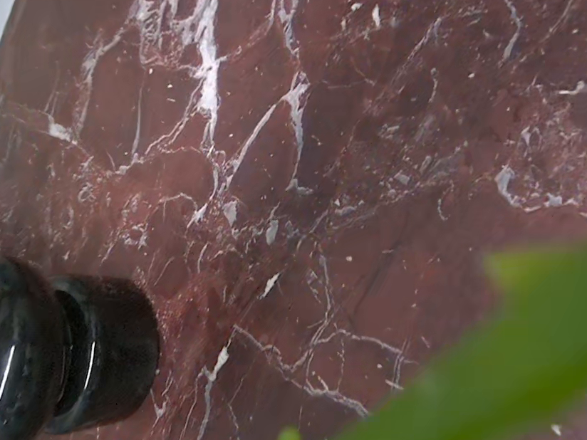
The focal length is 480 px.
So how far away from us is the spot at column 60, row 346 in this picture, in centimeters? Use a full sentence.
Measured from the camera, the spot at column 60, row 346 is 23.5 cm away.

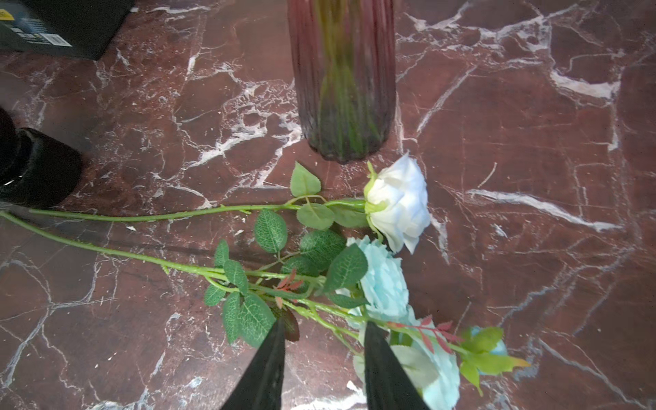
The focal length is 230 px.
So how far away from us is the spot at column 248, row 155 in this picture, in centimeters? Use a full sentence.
Measured from the camera, the spot at column 248, row 155 is 29.5 cm away.

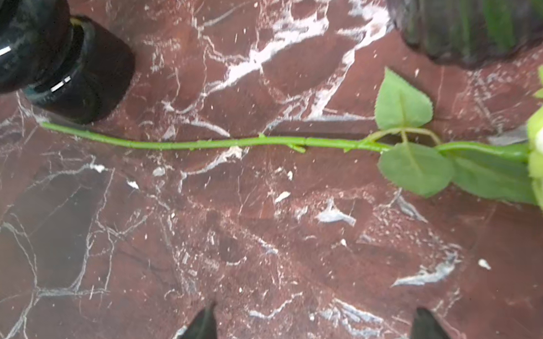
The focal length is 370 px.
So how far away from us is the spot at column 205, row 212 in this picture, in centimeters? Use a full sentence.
Measured from the camera, the spot at column 205, row 212 is 28.5 cm away.

